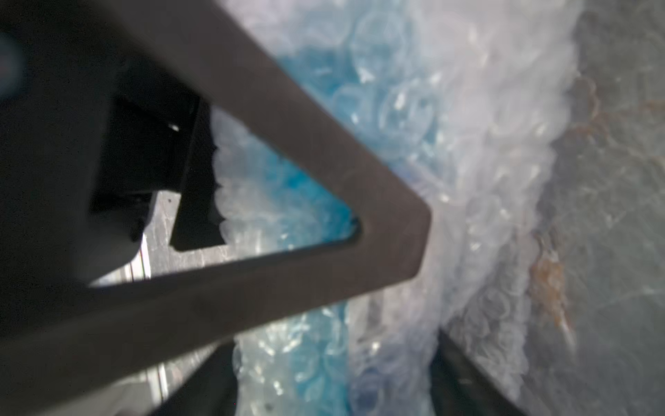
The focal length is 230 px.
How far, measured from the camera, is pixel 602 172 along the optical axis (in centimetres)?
7.0

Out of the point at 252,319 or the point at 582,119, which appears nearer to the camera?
the point at 252,319

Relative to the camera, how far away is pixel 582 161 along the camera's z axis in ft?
0.24

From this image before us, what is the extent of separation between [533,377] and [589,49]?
10.1 cm

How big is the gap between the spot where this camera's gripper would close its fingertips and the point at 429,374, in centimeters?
3.7

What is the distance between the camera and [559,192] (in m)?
0.07

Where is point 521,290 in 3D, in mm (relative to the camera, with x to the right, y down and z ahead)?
(66, 28, 82)

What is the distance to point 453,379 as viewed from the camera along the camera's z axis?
67 mm

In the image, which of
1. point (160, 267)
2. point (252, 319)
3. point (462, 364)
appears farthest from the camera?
point (160, 267)

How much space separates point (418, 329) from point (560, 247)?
2.13 inches

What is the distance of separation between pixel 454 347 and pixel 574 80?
0.283 feet

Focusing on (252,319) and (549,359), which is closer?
(252,319)

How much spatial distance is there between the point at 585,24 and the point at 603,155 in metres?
0.04

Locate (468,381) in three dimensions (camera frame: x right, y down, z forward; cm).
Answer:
(3.7, 4.5, 6.4)

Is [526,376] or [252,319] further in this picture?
[526,376]

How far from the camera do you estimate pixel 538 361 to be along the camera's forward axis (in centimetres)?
8.0

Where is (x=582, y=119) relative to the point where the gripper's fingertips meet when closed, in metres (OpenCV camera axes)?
(0.076, -0.075, -0.024)

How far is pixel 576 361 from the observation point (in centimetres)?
7.6

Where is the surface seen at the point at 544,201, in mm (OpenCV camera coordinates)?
(70, -1, 76)

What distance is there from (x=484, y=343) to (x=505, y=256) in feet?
0.11

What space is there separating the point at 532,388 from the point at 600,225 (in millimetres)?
56

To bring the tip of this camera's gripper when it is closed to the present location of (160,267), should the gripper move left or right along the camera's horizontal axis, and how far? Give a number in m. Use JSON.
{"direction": "left", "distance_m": 0.159}

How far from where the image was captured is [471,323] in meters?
0.09

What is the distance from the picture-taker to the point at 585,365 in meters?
0.07

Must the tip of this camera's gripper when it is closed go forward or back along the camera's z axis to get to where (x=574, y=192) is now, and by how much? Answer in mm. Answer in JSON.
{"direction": "back", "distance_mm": 22}

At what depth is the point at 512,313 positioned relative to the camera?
8.3 centimetres

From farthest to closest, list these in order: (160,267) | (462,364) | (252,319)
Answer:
(160,267)
(462,364)
(252,319)
